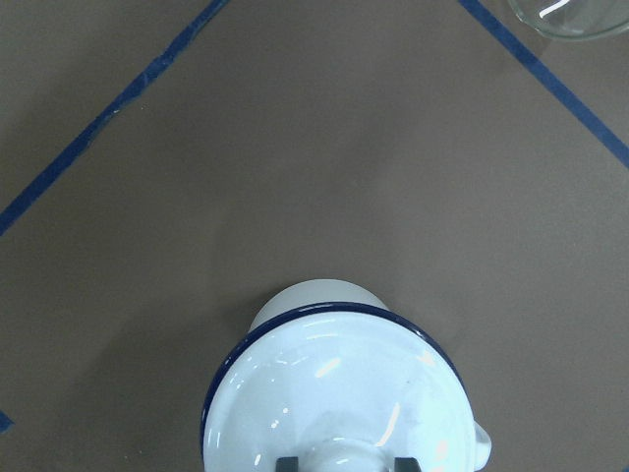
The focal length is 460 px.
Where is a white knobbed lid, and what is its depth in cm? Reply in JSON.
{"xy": [334, 393], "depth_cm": 16.9}
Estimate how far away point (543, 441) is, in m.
0.288
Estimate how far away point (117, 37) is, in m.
0.288
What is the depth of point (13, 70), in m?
0.286
